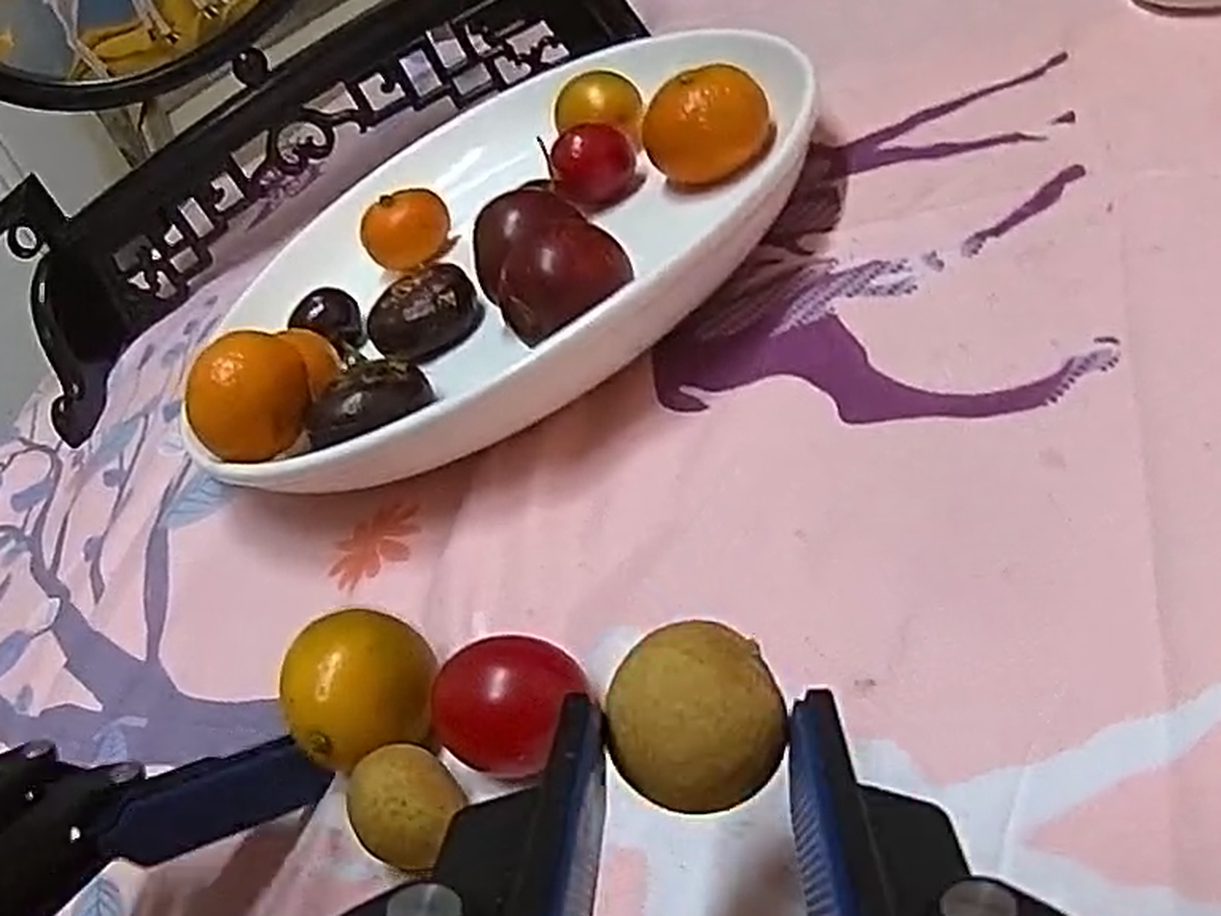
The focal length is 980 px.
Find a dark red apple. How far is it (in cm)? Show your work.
Pixel: (562, 266)
Edge pixels: (499, 307), (610, 235)
Apparent size = √((610 − 499)² + (307 − 235)²) = 132 px
True size ≈ 3.7 cm
Depth = focal length × true size ÷ apparent size = 980 × 3.7 ÷ 132 = 27.5 cm
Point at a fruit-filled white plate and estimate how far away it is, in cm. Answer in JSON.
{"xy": [686, 266], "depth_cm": 24.0}
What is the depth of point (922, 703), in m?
0.17
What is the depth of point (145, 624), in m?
0.30
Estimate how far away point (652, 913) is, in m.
0.16
